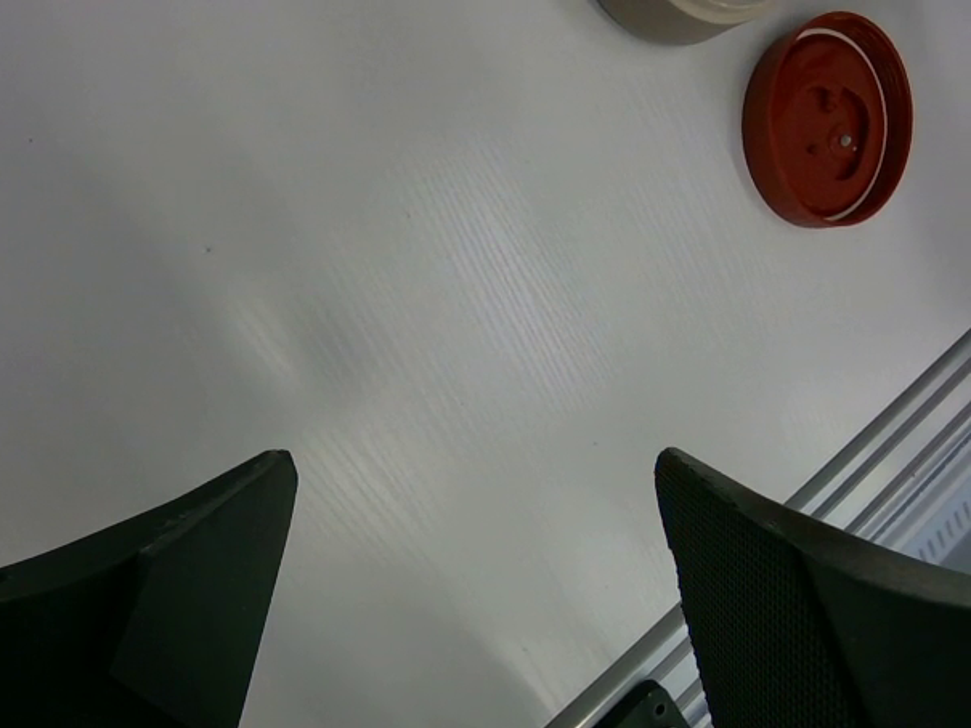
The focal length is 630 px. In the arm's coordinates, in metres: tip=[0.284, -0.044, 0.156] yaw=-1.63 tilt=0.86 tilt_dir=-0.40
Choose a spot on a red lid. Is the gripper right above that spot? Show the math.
Red lid: pixel (830, 105)
Where the gripper would land: (358, 405)
Offset right in the picture: about 0.279 m
Offset up in the picture: about 0.167 m
Picture right, in the arm's axes = (cos(yaw), sin(yaw)) = (cos(-1.63), sin(-1.63)) = (-0.059, -0.998)
Picture up, in the arm's axes = (-sin(yaw), cos(yaw)) = (0.998, -0.059)
Move = offset right * picture right + offset up * picture up = 0.279 * (-0.059, -0.998) + 0.167 * (0.998, -0.059) = (0.150, -0.288) m
Target = tip + move = (0.284, -0.044) + (0.150, -0.288) = (0.434, -0.332) m
Distance to move = sqrt(0.150^2 + (-0.288)^2) = 0.325 m
Lined up (within 0.02 m)? 0.325 >= 0.02, so no
